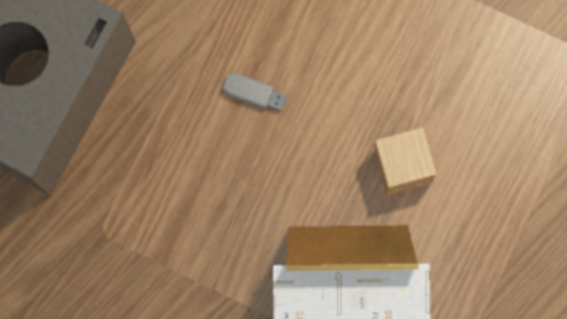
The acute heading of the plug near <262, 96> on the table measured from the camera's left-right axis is 21°.
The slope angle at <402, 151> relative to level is 0°.
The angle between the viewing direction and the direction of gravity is 11°.
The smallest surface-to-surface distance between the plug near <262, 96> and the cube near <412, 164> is 7cm.
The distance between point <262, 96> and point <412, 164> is 13cm.
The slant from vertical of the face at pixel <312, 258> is 23°.
